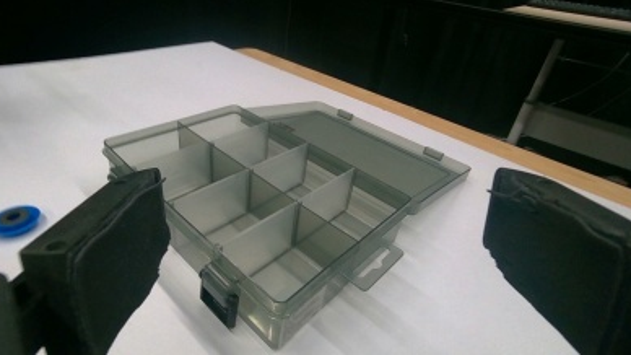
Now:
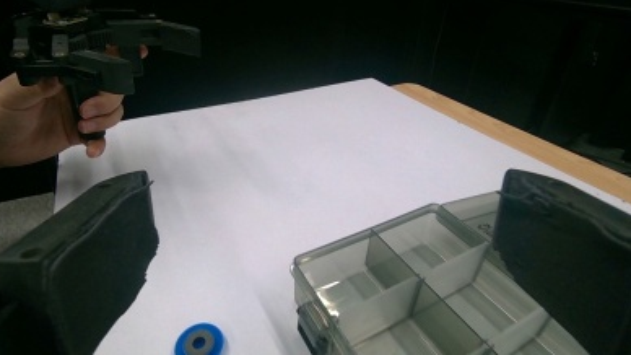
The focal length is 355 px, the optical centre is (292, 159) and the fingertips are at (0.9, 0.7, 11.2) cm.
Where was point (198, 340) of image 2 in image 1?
[13, 215]
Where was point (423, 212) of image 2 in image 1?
[227, 112]
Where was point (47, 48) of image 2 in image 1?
out of view
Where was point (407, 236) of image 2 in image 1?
[216, 133]
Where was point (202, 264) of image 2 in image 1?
[22, 170]
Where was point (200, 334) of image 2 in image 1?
[16, 211]
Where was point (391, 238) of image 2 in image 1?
[200, 130]
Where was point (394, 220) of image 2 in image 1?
[199, 116]
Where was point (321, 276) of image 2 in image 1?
[134, 155]
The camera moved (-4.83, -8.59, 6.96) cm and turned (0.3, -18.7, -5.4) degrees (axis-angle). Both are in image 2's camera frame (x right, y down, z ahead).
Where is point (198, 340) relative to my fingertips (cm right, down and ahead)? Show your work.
Match in image 1: (13, 215)
Lens distortion: small
With the camera's turn undone = (13, 215) rotated by (-0.3, 18.7, 5.4) degrees = (163, 190)
Shift in y = 190 - 340 = -150 px
Pixels from centre = 190 - 159 = 31 px
Depth = (focal length × move down - pixels from centre × move ahead) / shift = (355 × (-8.59) - 31 × 6.96) / (-150) = (-3049.45 - 215.76) / (-150) = -3265.21 / (-150) = 21.8 cm
Right of the camera = (x - centre x) × depth / focal length = (198 - 292) × 21.8 / 355 = -5.8 cm
Down from the camera = (y - centre y) × depth / focal length = (340 - 159) × 21.8 / 355 = 11.1 cm
From the fingertips = (right, down, depth) - fingertips = (-5.8, 11.1, 21.8) - (0.9, 0.7, 11.2) = (-6.7, 10.4, 10.6) cm
Between the fingers? no
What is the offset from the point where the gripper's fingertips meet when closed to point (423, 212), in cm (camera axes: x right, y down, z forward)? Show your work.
Match in image 1: (227, 112)
Lens distortion: small
With the camera's turn undone = (227, 112) rotated by (-0.3, 18.7, 5.4) degrees = (348, 114)
Shift in y = 114 - 212 = -98 px
Pixels from centre = 114 - 159 = -45 px
Depth = (focal length × move down - pixels from centre × move ahead) / shift = (355 × (-8.59) - (-45) × 6.96) / (-98) = (-3049.45 - (-313.2)) / (-98) = -2736.25 / (-98) = 27.9 cm
Right of the camera = (x - centre x) × depth / focal length = (423 - 292) × 27.9 / 355 = 10.3 cm
Down from the camera = (y - centre y) × depth / focal length = (212 - 159) × 27.9 / 355 = 4.2 cm
From the fingertips = (right, down, depth) - fingertips = (10.3, 4.2, 27.9) - (0.9, 0.7, 11.2) = (9.4, 3.5, 16.7) cm
Between the fingers? no
